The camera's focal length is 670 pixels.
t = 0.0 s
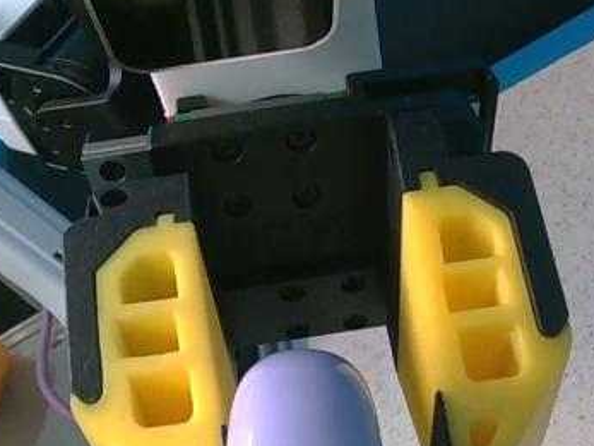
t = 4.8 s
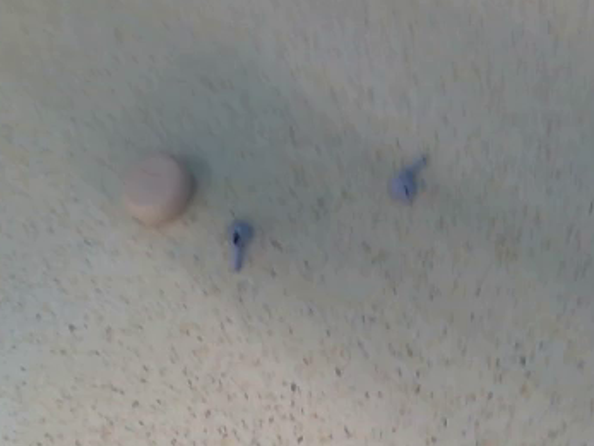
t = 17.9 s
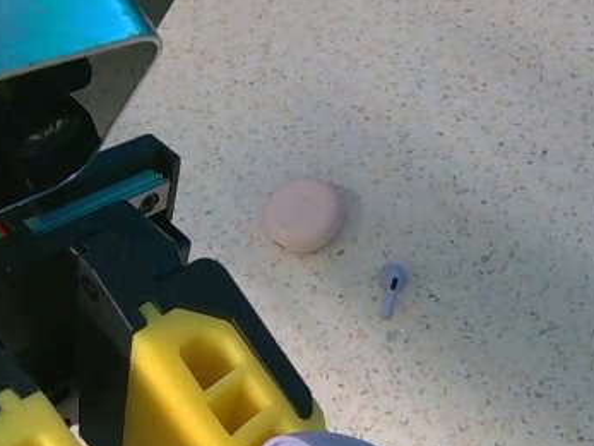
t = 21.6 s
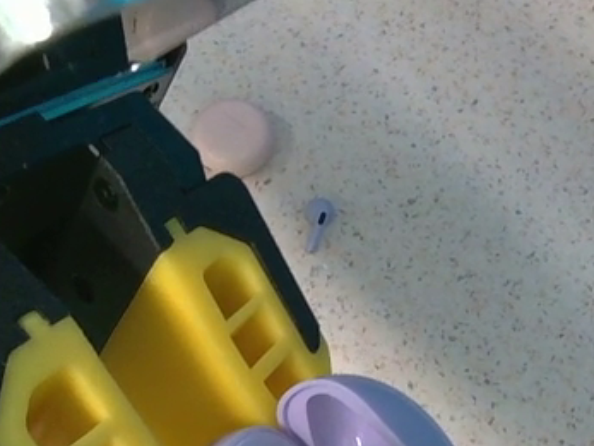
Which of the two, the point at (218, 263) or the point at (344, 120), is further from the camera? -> point at (344, 120)
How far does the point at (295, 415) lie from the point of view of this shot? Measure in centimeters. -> 11.5
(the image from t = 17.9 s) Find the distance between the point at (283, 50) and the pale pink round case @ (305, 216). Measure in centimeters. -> 16.7
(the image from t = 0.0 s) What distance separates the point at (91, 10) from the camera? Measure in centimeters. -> 11.5
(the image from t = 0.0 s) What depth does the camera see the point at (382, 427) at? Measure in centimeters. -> 48.6
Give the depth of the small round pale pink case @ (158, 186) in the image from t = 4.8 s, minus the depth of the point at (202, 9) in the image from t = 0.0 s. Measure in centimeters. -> 32.0
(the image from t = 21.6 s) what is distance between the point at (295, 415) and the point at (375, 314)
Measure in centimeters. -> 25.4
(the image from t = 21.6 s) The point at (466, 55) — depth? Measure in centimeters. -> 44.9
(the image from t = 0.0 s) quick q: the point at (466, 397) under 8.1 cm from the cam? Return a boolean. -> False
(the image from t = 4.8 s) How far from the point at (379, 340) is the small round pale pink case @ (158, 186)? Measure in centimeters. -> 17.6
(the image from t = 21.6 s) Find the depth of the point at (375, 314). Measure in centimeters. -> 36.5
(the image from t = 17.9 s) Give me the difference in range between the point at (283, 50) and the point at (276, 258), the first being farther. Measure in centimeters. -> 10.0
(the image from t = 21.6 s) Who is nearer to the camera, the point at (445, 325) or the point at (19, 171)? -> point at (19, 171)
